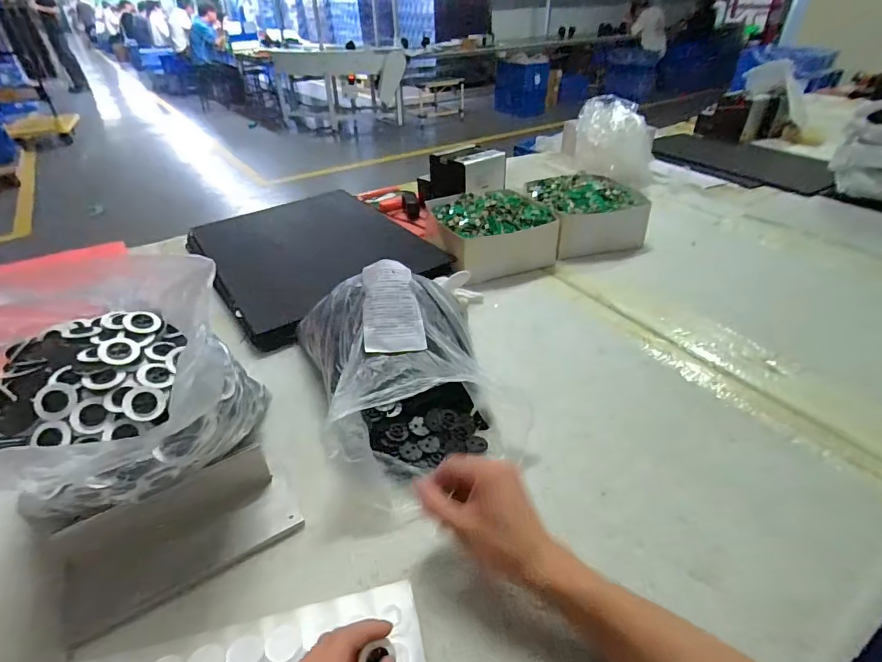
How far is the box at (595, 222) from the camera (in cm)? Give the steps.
Edges: (532, 198), (648, 198)
True span ≈ 24.9 cm
Span in pixels = 648 - 532 = 116 px
Focal length ≈ 460 px
Depth = focal length · true span / span in pixels = 460 · 24.9 / 116 = 98.7 cm
